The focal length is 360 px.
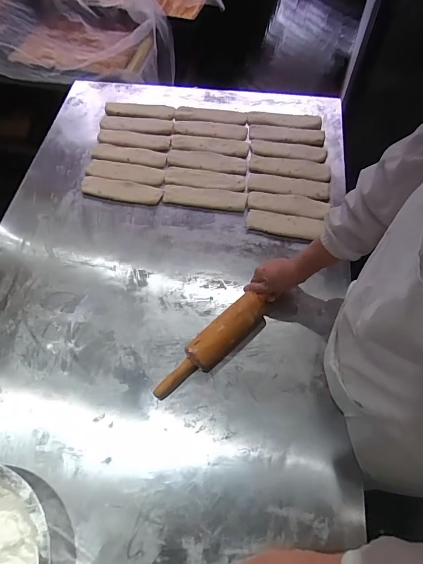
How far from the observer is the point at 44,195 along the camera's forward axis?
0.866 metres

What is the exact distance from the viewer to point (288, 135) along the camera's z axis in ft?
3.126

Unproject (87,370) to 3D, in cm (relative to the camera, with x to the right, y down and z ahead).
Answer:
(-23.2, 16.5, 66.4)

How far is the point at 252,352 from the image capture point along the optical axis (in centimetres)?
67.5

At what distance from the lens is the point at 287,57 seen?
131.3 cm

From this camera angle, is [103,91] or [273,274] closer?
[273,274]

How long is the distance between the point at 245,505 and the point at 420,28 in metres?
1.220

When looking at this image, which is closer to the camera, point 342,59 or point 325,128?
point 325,128

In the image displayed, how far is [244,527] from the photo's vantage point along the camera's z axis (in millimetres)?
546

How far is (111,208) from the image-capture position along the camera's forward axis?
33.93 inches

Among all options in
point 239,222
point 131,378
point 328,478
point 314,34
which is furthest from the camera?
point 314,34

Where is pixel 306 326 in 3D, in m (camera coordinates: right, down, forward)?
(0.187, 0.088, 0.699)

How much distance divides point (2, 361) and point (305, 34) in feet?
4.575

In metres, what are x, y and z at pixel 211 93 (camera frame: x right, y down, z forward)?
(-0.001, -0.556, 1.045)

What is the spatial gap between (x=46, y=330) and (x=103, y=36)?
3.508ft

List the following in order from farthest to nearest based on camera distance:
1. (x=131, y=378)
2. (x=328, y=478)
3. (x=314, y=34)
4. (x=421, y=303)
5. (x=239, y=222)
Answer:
1. (x=314, y=34)
2. (x=239, y=222)
3. (x=131, y=378)
4. (x=328, y=478)
5. (x=421, y=303)

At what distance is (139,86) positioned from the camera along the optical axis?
3.508 feet

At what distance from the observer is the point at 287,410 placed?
2.056ft

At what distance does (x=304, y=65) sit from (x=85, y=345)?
127.2cm

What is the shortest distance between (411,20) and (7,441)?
4.364 ft

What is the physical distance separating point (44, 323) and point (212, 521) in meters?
0.476

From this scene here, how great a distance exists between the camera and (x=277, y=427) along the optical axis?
615mm

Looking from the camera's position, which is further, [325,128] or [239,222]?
[325,128]
